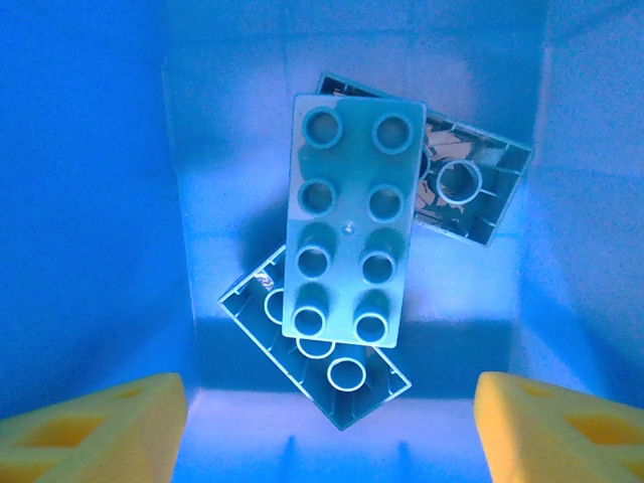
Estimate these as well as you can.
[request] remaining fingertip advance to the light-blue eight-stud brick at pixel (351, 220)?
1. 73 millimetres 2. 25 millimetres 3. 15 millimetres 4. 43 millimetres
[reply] 2. 25 millimetres
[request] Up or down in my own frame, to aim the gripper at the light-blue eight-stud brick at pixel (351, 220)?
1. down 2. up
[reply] 2. up
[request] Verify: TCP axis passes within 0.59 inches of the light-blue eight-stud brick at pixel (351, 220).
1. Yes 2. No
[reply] 2. No
